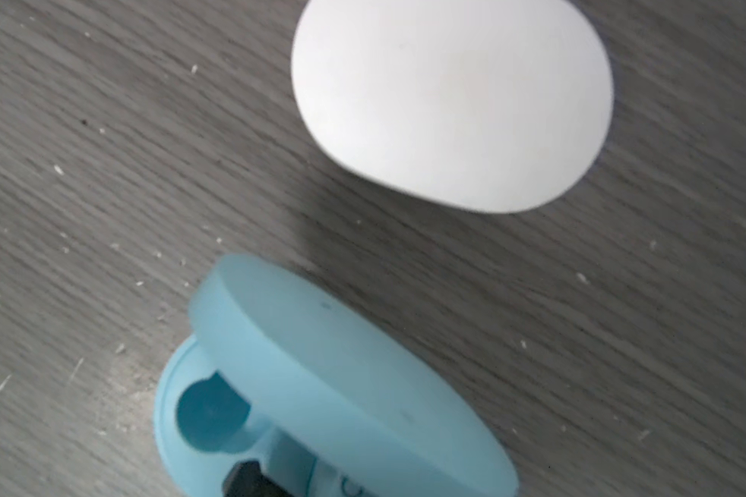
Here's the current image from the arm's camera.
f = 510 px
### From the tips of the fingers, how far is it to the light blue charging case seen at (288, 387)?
Approximately 4.1 centimetres.

